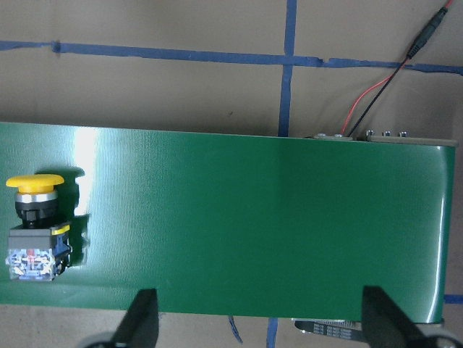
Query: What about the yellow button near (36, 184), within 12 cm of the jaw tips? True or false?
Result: false
